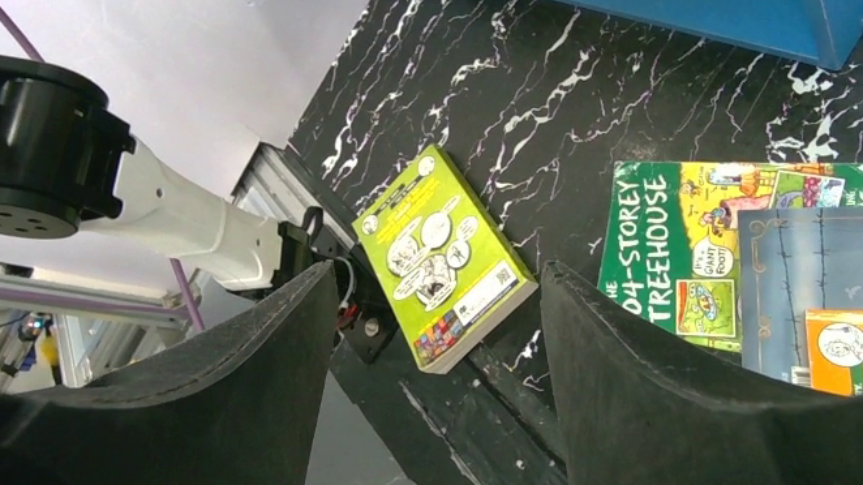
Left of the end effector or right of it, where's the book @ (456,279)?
It's right for the book @ (456,279).
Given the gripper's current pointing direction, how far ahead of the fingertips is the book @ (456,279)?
Something like 20.0 cm.
